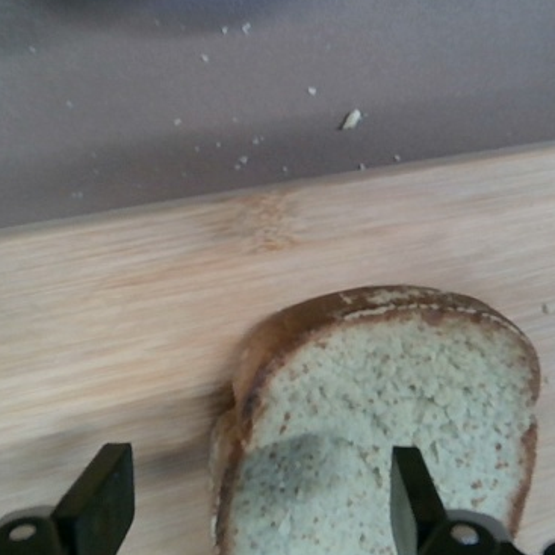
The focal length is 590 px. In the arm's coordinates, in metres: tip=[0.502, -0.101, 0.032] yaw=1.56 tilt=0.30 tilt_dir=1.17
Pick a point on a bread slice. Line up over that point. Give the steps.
Bread slice: pixel (350, 375)
Spot straight below the gripper: (261, 460)
Gap right in the image ≈ 0.027 m
Gap up in the image ≈ 0.023 m
Image right, in the arm's axes = (cos(yaw), sin(yaw)) = (cos(1.56), sin(1.56)) = (0.011, 1.000)
Image up, in the arm's axes = (-sin(yaw), cos(yaw)) = (-1.000, 0.011)
Move = gap right × image right + gap up × image up = 0.027 × (0.011, 1.000) + 0.023 × (-1.000, 0.011) = (-0.023, 0.027) m
Target = tip + move = (0.502, -0.101) + (-0.023, 0.027) = (0.479, -0.074) m
Length of the move = √((-0.023)² + 0.027²) = 0.035 m
Lined up before the move (within 0.02 m)? 0.035 ≥ 0.02, so no
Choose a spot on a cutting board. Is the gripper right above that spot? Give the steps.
Cutting board: pixel (64, 337)
Spot straight below the gripper: (261, 460)
Gap right in the image ≈ -0.051 m
Gap up in the image ≈ 0.037 m
Image right, in the arm's axes = (cos(yaw), sin(yaw)) = (cos(1.56), sin(1.56)) = (0.011, 1.000)
Image up, in the arm's axes = (-sin(yaw), cos(yaw)) = (-1.000, 0.011)
Move = gap right × image right + gap up × image up = -0.051 × (0.011, 1.000) + 0.037 × (-1.000, 0.011) = (-0.038, -0.051) m
Target = tip + move = (0.502, -0.101) + (-0.038, -0.051) = (0.464, -0.152) m
Length of the move = √((-0.038)² + (-0.051)²) = 0.064 m
Lined up (within 0.02 m)? 0.064 ≥ 0.02, so no
